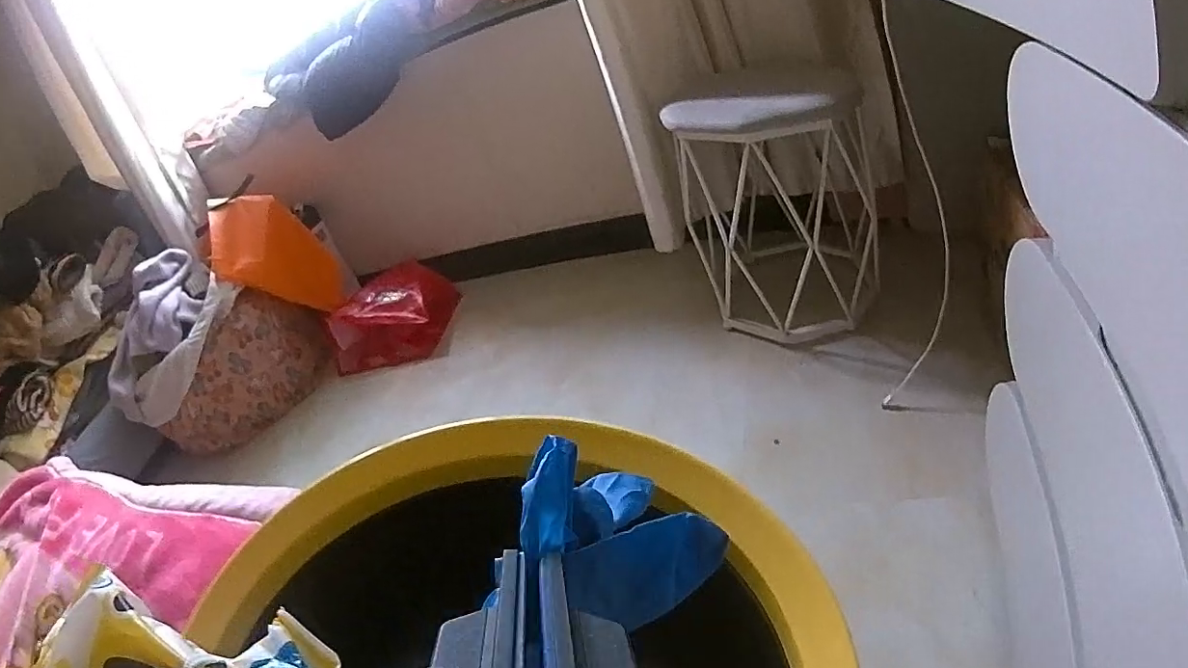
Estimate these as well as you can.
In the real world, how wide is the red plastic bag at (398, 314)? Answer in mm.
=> 370 mm.
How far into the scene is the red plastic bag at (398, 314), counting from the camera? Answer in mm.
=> 1464 mm.
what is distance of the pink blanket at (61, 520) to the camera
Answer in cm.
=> 46 cm.
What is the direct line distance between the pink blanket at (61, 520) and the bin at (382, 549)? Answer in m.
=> 0.46 m.
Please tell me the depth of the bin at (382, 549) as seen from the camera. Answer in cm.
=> 27 cm.
